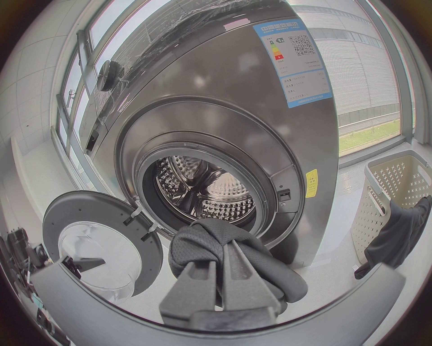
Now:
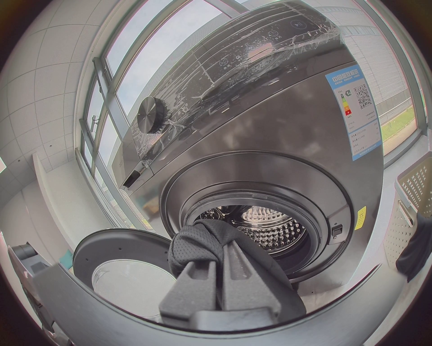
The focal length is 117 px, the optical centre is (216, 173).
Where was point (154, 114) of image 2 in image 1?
[107, 74]
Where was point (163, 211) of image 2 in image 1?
[118, 169]
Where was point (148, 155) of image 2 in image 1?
[103, 113]
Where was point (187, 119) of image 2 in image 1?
[130, 74]
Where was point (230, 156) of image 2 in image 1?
[165, 105]
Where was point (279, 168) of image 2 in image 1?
[209, 115]
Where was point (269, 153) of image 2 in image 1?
[197, 98]
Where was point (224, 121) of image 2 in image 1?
[158, 72]
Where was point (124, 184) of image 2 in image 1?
[87, 148]
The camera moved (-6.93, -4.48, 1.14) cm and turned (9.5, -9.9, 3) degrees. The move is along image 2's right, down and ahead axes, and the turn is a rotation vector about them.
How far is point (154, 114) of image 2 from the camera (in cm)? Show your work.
In image 1: (107, 74)
Lens distortion: too large to triangulate
Estimated depth: about 14.7 cm
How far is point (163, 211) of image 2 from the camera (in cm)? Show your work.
In image 1: (118, 169)
Lens distortion: too large to triangulate
Estimated depth: about 27.6 cm
